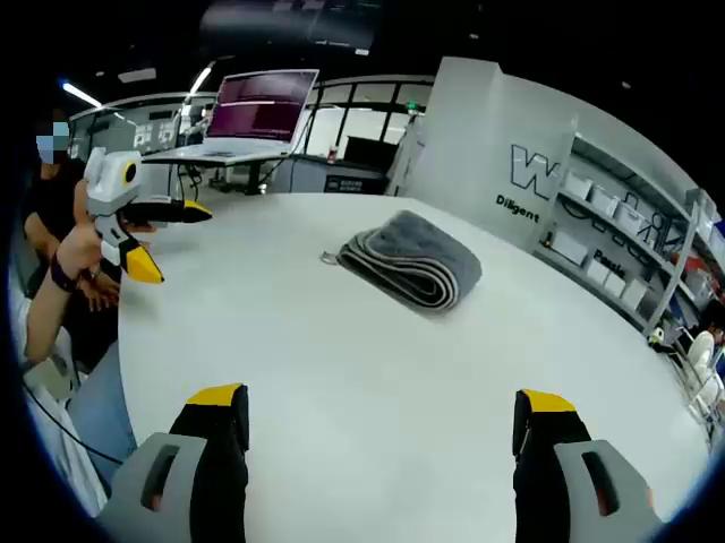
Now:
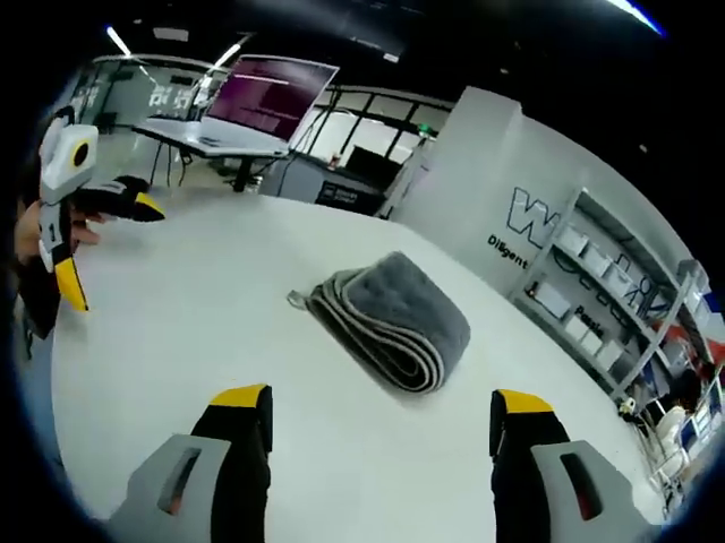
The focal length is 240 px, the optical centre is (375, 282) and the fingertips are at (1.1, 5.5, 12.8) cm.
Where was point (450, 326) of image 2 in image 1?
[460, 257]
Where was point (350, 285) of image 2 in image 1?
[370, 239]
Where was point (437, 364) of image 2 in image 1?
[451, 281]
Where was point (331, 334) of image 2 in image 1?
[360, 277]
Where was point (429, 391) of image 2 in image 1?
[449, 307]
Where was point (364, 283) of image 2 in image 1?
[381, 236]
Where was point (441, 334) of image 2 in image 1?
[451, 260]
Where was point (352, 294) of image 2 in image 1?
[373, 244]
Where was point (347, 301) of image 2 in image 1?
[369, 249]
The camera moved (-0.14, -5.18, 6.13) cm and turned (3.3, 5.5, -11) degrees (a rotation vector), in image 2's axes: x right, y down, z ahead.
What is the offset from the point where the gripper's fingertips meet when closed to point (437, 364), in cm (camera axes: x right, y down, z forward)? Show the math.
In image 1: (451, 281)
Lens distortion: too large to triangulate
Estimated depth ~ 22.0 cm
Right of the camera ~ 6.1 cm
Down from the camera ~ 8.1 cm
From the fingertips = (right, down, depth) - fingertips = (6.1, 8.1, 22.0) - (1.1, 5.5, 12.8) = (5.0, 2.6, 9.2) cm
Is that point where the fingertips would close? no
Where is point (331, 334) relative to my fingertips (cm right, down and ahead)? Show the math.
In image 1: (360, 277)
Lens distortion: small
With the camera's turn undone = (360, 277) rotated by (-3.3, -5.5, 11) degrees = (337, 286)
Disparity in y = 286 - 334 = -48 px
Pixels from centre = 286 - 282 = 4 px
Depth = (focal length * move down - pixels from centre * move ahead) / disparity = (240 * (-5.18) - 4 * 6.13) / (-48) = (-1243.2 - 24.52) / (-48) = -1267.72 / (-48) = 26.4 cm
Right of the camera ~ -5.0 cm
Down from the camera ~ 5.9 cm
From the fingertips = (right, down, depth) - fingertips = (-5.0, 5.9, 26.4) - (1.1, 5.5, 12.8) = (-6.1, 0.4, 13.6) cm
Is that point where the fingertips would close? no
